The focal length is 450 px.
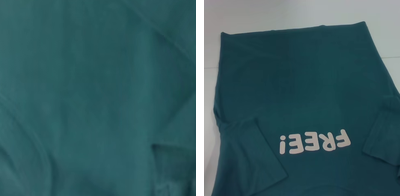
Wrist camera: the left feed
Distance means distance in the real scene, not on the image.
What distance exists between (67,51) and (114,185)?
8.1 centimetres

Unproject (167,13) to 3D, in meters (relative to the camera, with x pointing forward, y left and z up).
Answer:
(0.232, -0.035, 0.043)

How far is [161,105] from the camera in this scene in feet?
0.788

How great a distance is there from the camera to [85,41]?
258 millimetres

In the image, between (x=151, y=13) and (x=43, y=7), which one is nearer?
(x=151, y=13)

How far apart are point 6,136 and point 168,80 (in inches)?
4.58

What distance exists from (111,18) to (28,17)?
0.186ft

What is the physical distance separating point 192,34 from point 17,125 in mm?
126

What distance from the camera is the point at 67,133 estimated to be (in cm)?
27.3

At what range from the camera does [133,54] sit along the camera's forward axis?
0.245m

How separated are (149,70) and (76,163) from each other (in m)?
0.073

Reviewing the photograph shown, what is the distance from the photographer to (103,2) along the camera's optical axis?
0.819 feet

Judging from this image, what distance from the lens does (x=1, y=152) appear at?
0.299 meters

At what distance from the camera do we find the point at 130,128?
0.250 m

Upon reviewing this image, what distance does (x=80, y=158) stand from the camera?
10.58 inches

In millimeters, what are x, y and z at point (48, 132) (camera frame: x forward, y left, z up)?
(279, 30, -21)

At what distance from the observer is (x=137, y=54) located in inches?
9.60

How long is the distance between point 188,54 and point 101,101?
0.056 m

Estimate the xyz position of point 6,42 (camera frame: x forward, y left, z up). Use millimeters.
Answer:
(287, 58, 35)

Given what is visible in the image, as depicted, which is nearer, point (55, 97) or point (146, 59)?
point (146, 59)

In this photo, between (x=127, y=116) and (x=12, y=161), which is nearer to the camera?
(x=127, y=116)
